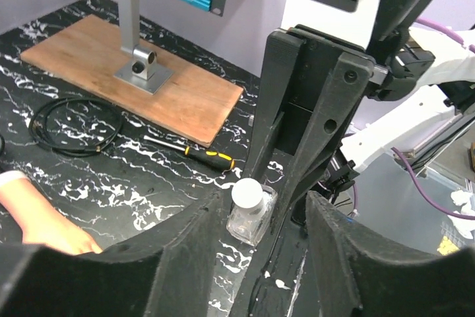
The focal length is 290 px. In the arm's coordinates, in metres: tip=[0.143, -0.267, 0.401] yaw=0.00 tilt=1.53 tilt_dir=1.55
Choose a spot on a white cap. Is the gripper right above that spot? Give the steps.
White cap: at (248, 189)
Going straight down, the gripper lands at: (262, 195)
Gap right in the image ≈ -0.009 m
Gap up in the image ≈ -0.001 m
Image right, in the arm's axes = (cos(yaw), sin(yaw)) = (cos(0.00), sin(0.00)) = (1.000, 0.000)
Image up, in the arm's axes = (-sin(yaw), cos(yaw)) = (0.000, 1.000)
Move = gap right × image right + gap up × image up = -0.009 × (1.000, 0.000) + (-0.001) × (0.000, 1.000) = (-0.009, -0.001) m
Target = tip + move = (0.143, -0.267) + (-0.009, -0.001) = (0.134, -0.268) m
Length of the move = √((-0.009)² + (-0.001)²) = 0.009 m
Lined up (within 0.02 m)? 0.009 < 0.02, so yes
